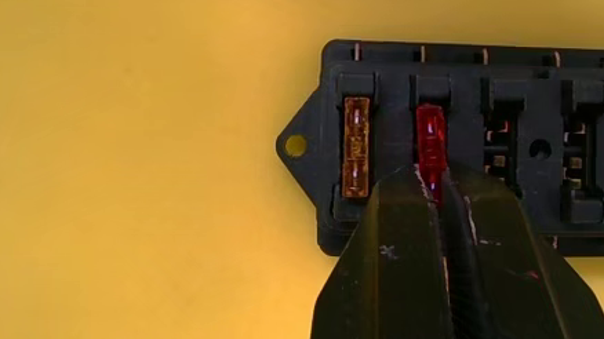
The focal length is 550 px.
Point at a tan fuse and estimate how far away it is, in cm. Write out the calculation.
Position in the image: (357, 148)
Endpoints: (354, 199), (356, 97)
Apparent size = sqrt((356 - 354)^2 + (199 - 97)^2) = 102 px
Actual size ≈ 1.9 cm
Distance from the camera = focal length * actual size / apparent size = 550 * 1.9 / 102 = 10.2 cm
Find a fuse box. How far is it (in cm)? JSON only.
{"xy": [528, 153], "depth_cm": 10.8}
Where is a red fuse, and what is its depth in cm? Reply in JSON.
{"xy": [432, 137], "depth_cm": 10.4}
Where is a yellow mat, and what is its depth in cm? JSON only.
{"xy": [109, 80], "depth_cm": 12.5}
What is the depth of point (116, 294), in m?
0.123
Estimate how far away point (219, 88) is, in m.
0.127
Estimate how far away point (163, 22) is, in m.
0.126
